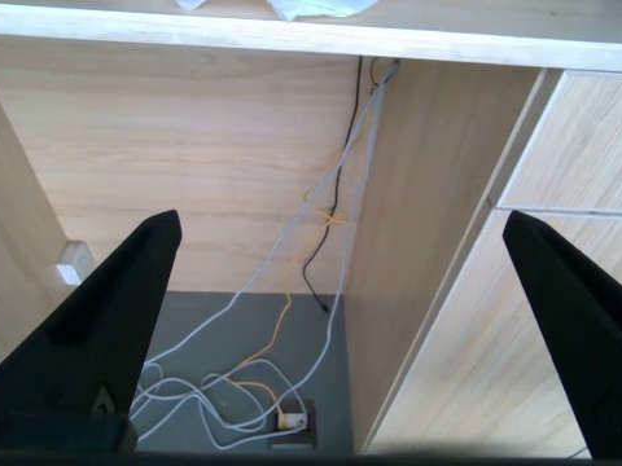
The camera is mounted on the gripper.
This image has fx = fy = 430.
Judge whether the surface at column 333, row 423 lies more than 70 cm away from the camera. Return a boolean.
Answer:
True
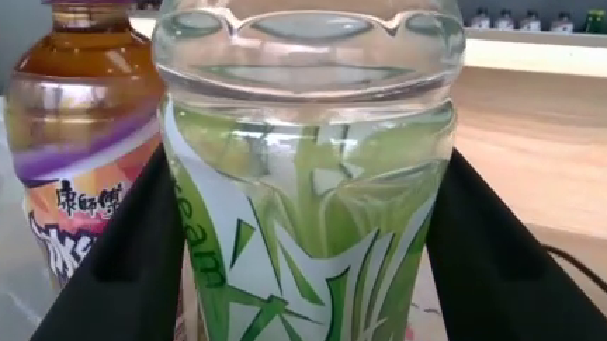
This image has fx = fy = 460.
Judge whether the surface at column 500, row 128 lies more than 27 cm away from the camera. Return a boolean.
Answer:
True
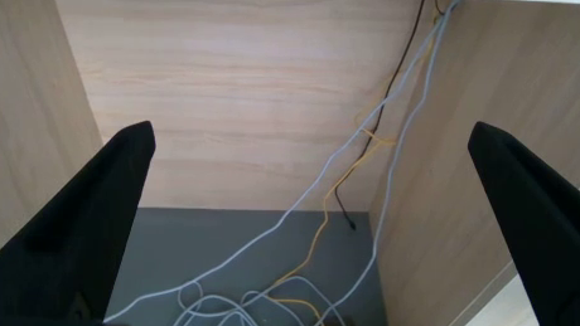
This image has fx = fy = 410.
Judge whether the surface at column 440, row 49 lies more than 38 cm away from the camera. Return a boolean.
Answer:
True
